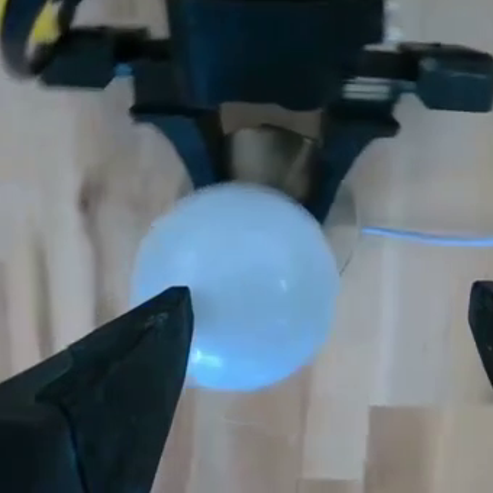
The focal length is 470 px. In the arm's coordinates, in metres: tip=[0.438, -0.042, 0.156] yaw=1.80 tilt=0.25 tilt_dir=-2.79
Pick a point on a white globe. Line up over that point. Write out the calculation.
White globe: at (237, 245)
Going straight down, the gripper lands at: (327, 283)
Offset right in the picture: about -0.026 m
Offset up in the picture: about 0.012 m
Picture right, in the arm's axes = (cos(yaw), sin(yaw)) = (cos(1.80), sin(1.80)) = (-0.227, 0.974)
Picture up, in the arm's axes = (-sin(yaw), cos(yaw)) = (-0.974, -0.227)
Move = offset right * picture right + offset up * picture up = -0.026 * (-0.227, 0.974) + 0.012 * (-0.974, -0.227) = (-0.006, -0.028) m
Goal = tip + move = (0.438, -0.042) + (-0.006, -0.028) = (0.432, -0.070) m
Length of the move = sqrt((-0.006)^2 + (-0.028)^2) = 0.029 m
Already lined up (within 0.02 m)? 0.029 >= 0.02, so no
